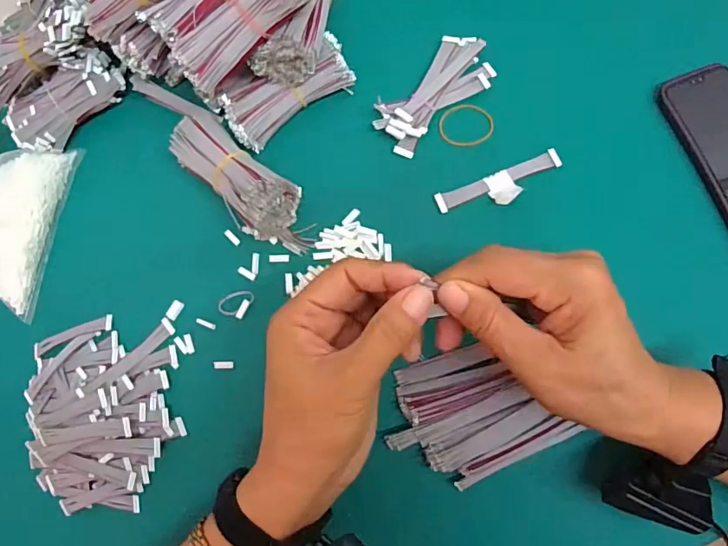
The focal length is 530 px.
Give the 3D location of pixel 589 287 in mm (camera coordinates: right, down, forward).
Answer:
(95, 7, 211)

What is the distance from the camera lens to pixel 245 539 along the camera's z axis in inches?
9.49

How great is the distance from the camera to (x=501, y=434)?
0.30 m

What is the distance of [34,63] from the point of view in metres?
0.36

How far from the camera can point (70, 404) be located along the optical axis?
33.9cm

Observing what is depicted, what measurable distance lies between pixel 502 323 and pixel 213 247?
22.6 centimetres

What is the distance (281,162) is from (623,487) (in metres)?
0.31

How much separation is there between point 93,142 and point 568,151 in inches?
15.34

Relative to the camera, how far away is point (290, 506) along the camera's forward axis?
23.6cm

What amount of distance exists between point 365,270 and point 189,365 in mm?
171

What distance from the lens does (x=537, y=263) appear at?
0.721ft

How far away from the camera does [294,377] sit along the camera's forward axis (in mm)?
240

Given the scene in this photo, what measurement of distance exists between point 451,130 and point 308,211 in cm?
11.5

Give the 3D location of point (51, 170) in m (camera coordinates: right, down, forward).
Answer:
(-0.268, -0.085, 0.394)

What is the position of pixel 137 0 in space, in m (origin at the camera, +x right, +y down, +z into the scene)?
(-0.159, -0.188, 0.312)

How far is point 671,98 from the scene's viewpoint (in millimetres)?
326

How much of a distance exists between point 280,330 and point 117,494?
21.4 centimetres

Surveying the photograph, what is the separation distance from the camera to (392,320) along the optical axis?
0.777 ft
